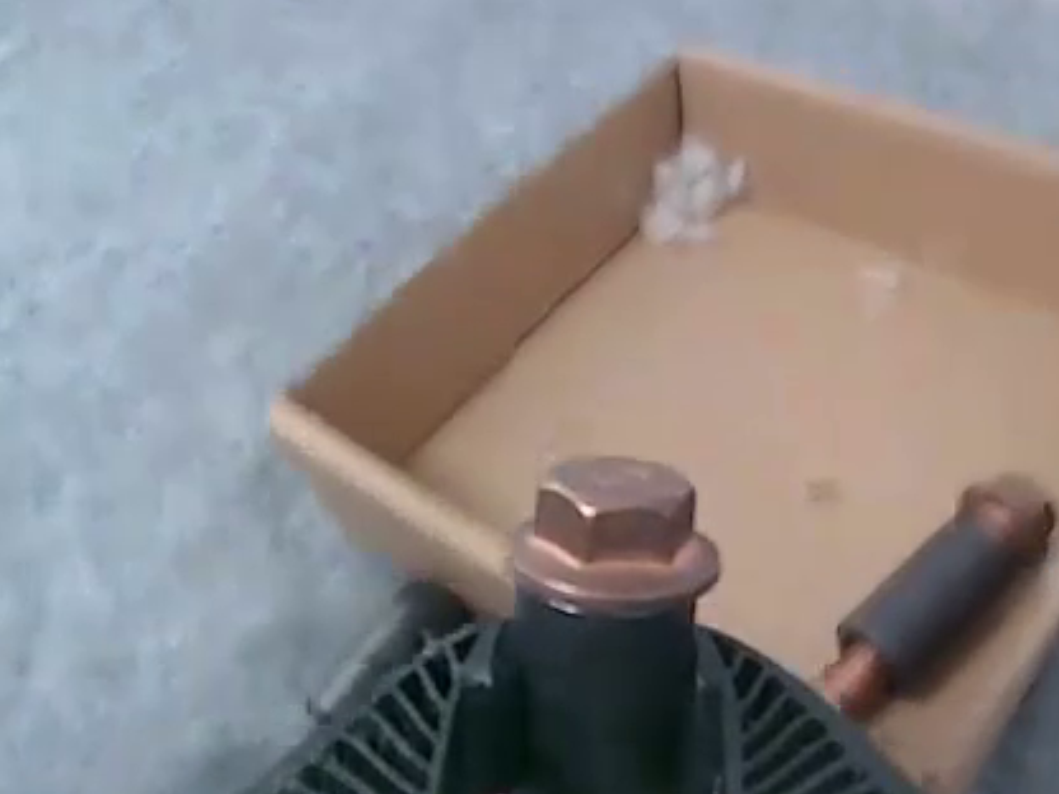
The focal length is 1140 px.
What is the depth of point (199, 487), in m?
0.29
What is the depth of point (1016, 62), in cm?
36.4
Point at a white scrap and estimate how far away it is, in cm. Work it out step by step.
Pixel: (696, 179)
Edge pixels: (666, 242), (713, 149)
Apparent size = √((713 − 666)² + (242 − 149)²) = 104 px
Real size ≈ 2.9 cm
Depth = focal length × real size ÷ apparent size = 1140 × 2.9 ÷ 104 = 31.8 cm
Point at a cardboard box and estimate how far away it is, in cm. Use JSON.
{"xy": [932, 304], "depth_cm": 29.4}
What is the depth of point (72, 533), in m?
0.29
